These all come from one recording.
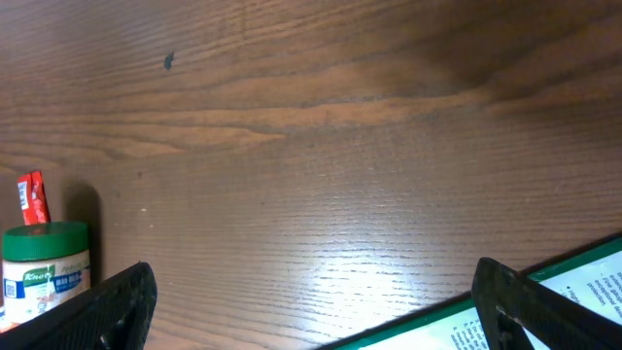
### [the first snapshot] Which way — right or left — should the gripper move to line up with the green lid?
left

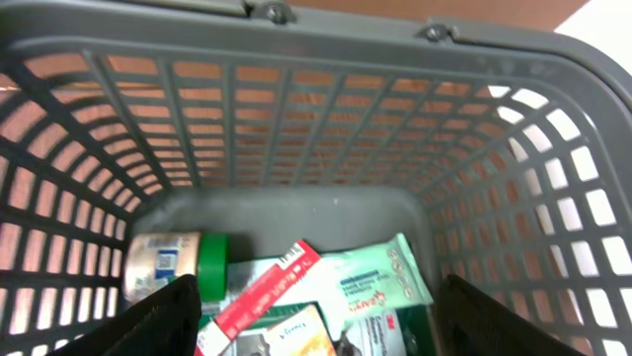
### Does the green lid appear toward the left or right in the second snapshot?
left

